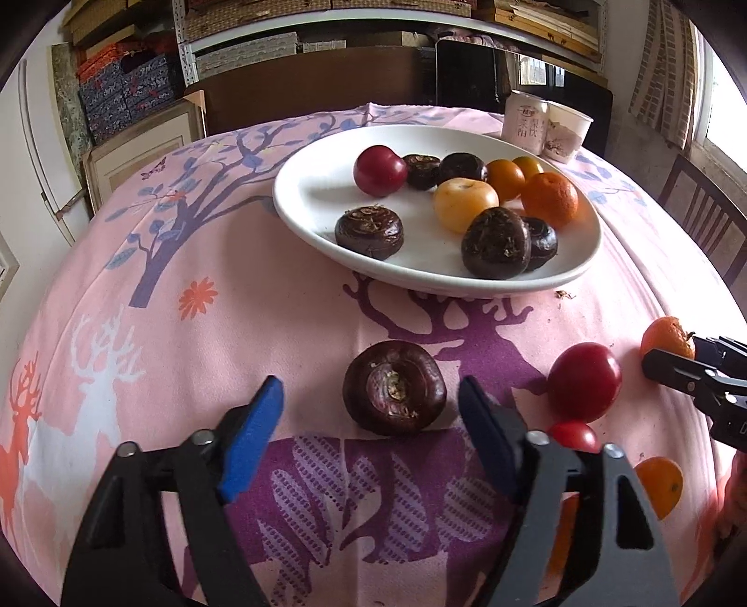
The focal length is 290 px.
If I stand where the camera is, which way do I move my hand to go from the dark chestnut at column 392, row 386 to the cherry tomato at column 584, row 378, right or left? right
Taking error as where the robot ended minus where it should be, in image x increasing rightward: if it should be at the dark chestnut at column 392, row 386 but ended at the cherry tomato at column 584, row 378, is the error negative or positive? positive
